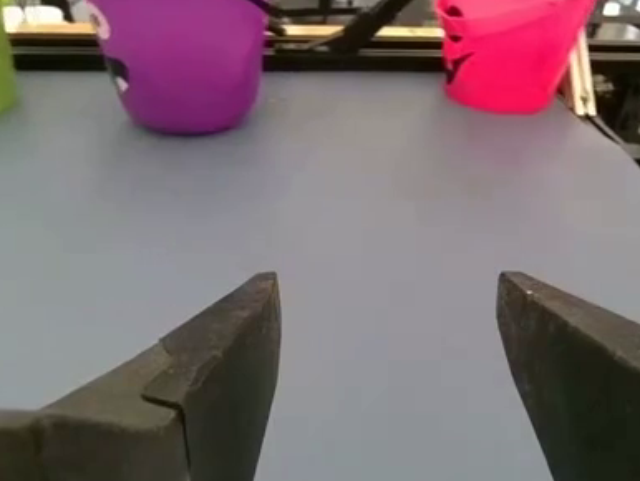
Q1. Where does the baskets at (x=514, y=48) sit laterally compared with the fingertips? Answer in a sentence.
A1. The left/right displacement of the baskets at (x=514, y=48) relative to the tool tip is 144 mm to the right.

